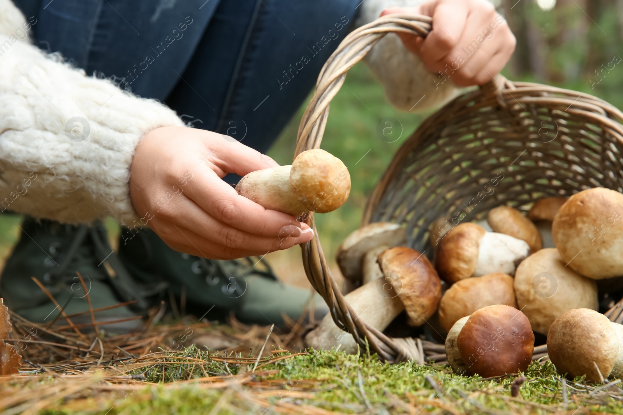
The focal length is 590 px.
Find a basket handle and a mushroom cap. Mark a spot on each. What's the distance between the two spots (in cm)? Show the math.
Basket handle: at (314, 139), depth ≈ 43.1 cm
Mushroom cap: at (551, 289), depth ≈ 49.7 cm
Offset across the image ≈ 23.3 cm
Depth offset = 49.7 − 43.1 = 6.6 cm
Straight-line distance = √(offset across the image² + depth offset²) = √(23.3² + 6.6²) = 24.2 cm
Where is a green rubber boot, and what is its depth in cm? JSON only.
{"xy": [214, 283], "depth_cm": 72.9}
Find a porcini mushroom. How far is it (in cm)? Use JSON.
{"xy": [386, 298], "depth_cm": 53.0}
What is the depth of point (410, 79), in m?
0.669
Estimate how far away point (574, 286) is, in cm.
49.4
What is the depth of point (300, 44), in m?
0.707
